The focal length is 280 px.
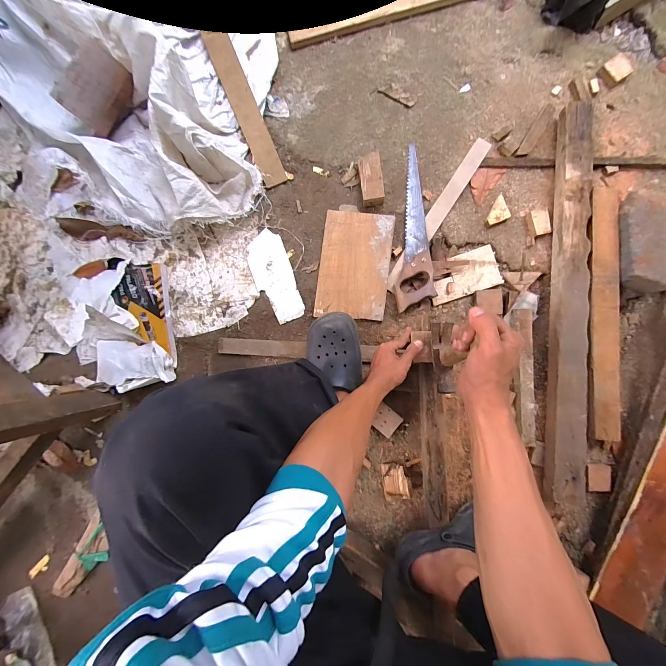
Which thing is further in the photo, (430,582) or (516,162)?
(516,162)

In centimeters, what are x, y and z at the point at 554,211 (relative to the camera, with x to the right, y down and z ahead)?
(52.2, -28.5, 67.0)

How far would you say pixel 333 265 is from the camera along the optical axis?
712mm

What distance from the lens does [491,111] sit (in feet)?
2.344

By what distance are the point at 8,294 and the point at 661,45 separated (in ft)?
5.936

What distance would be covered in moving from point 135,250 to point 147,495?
0.770 meters

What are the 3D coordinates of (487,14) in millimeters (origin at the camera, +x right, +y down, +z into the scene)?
(395, -818, 731)

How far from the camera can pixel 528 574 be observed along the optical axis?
0.827 ft

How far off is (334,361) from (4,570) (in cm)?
92.8

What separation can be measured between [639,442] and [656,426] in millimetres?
45

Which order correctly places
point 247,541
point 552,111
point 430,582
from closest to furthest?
point 247,541
point 430,582
point 552,111

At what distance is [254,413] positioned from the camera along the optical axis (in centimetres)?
27.3

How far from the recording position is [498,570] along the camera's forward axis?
0.869 feet

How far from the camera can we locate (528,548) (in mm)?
260

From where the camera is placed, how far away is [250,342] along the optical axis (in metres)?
0.691

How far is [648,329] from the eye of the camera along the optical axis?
67.8 centimetres

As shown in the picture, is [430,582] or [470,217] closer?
[430,582]

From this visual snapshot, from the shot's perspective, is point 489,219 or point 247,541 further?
point 489,219

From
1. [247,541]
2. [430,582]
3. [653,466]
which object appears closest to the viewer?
[247,541]

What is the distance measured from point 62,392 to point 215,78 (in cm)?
84.0

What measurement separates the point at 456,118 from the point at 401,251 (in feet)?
1.204

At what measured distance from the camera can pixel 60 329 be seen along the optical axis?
741 mm

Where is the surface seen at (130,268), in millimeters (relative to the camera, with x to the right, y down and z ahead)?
(-529, -168, 744)
